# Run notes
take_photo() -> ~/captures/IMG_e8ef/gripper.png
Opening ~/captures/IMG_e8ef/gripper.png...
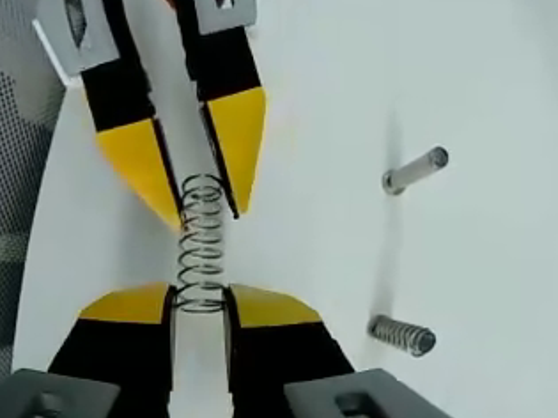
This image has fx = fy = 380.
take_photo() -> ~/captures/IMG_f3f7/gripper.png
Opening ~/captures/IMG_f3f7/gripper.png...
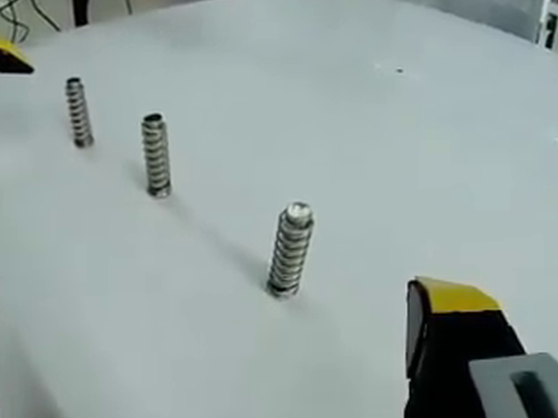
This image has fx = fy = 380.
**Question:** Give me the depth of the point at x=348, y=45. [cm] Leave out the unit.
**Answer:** 63.5

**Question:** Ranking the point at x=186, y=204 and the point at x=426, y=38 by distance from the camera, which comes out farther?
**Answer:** point at x=426, y=38

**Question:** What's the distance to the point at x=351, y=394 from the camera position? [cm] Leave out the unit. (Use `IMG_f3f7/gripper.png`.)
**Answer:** 16.6

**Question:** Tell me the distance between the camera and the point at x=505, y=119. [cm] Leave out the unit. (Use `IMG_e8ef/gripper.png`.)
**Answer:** 28.3

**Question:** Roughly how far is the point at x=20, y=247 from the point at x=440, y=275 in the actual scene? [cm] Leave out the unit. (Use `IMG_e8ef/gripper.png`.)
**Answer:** 28.7

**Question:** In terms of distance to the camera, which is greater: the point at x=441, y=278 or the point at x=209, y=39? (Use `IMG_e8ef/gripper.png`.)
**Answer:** point at x=441, y=278

